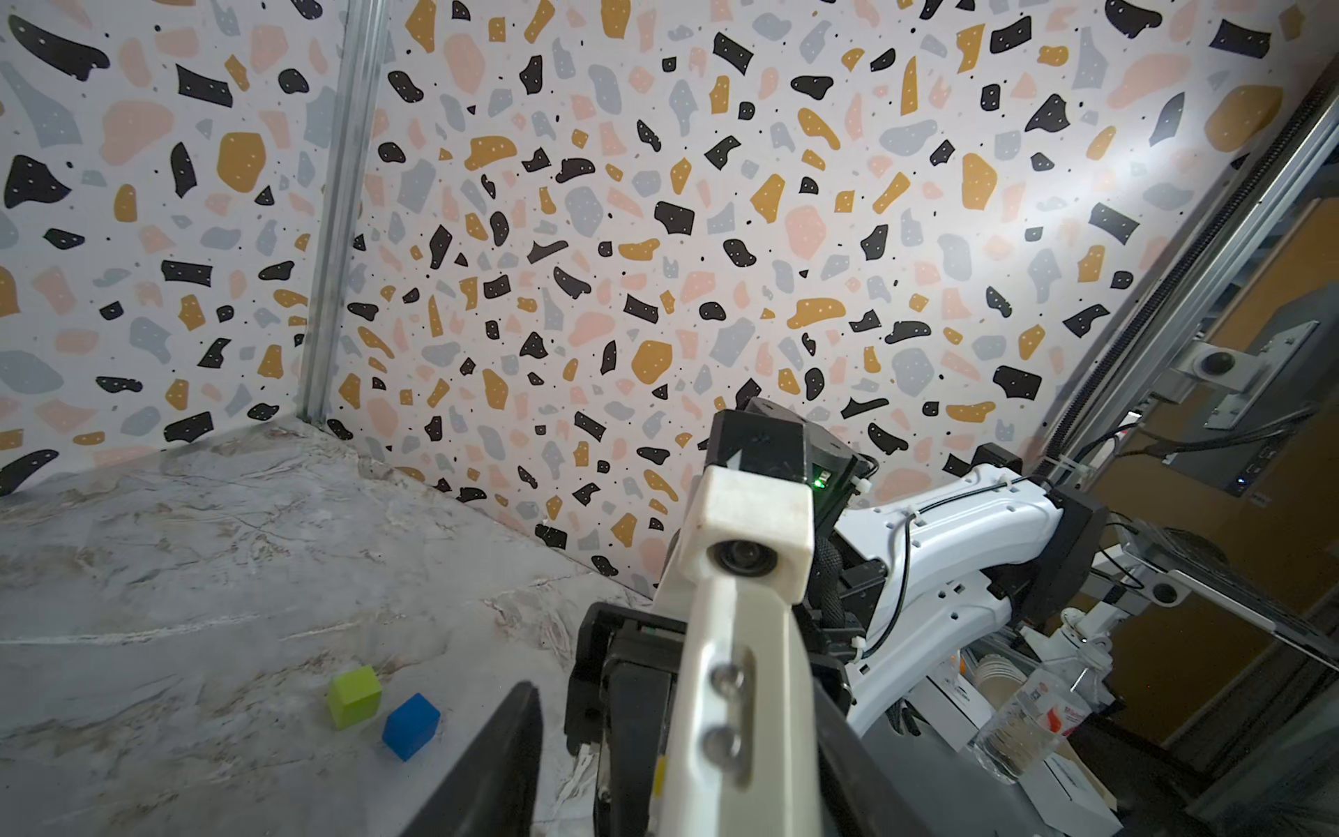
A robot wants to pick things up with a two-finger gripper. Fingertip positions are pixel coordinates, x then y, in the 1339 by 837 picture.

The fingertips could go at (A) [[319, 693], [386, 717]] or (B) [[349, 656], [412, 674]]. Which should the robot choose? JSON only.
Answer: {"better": "A", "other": "misses"}

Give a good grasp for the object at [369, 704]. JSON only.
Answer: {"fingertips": [[307, 734], [393, 679]]}

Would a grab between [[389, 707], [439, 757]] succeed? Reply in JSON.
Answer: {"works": true}

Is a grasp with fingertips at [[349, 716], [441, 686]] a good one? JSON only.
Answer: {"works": false, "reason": "misses"}

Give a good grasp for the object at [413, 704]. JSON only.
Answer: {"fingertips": [[393, 781], [426, 693]]}

